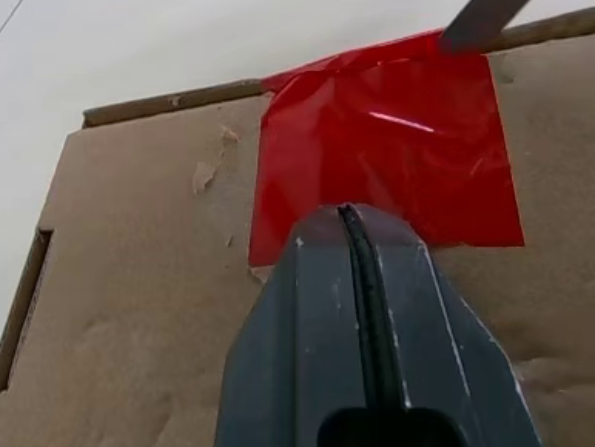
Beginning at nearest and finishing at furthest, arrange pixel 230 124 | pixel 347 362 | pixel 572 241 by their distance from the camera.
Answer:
pixel 347 362 < pixel 572 241 < pixel 230 124

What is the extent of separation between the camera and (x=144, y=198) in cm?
12.5

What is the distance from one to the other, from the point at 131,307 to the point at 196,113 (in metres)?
0.047

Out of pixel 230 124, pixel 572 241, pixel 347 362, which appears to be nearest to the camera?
pixel 347 362

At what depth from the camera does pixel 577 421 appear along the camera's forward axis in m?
0.081

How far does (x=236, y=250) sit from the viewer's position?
0.365 ft

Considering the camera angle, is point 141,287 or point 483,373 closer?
point 483,373

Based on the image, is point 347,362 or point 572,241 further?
point 572,241

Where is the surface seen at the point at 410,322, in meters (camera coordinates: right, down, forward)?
(0.012, 0.011, 0.067)

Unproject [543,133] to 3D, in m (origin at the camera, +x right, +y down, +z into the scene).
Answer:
(0.042, -0.016, 0.104)

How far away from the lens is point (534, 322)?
8.8cm

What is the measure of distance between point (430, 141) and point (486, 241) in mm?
22

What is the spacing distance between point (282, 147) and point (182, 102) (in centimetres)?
3.7

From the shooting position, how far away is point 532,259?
0.304ft

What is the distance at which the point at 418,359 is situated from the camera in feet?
0.206

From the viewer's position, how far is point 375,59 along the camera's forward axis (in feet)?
0.403

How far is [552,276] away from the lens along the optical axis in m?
0.090

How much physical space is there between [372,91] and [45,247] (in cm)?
7.7

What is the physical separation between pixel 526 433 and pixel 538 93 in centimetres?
6.7

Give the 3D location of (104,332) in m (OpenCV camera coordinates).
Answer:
(-0.034, 0.019, 0.109)

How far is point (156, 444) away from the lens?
0.096m
